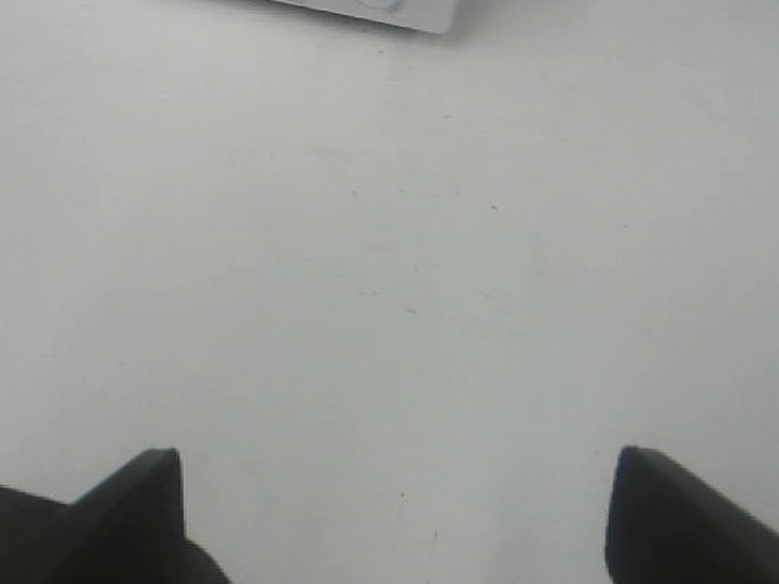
| the microwave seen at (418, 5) left-right relation to gripper | right |
| end effector approach offset of the microwave | 372 millimeters |
| Up/down (gripper camera) from the tool axis to the microwave | up |
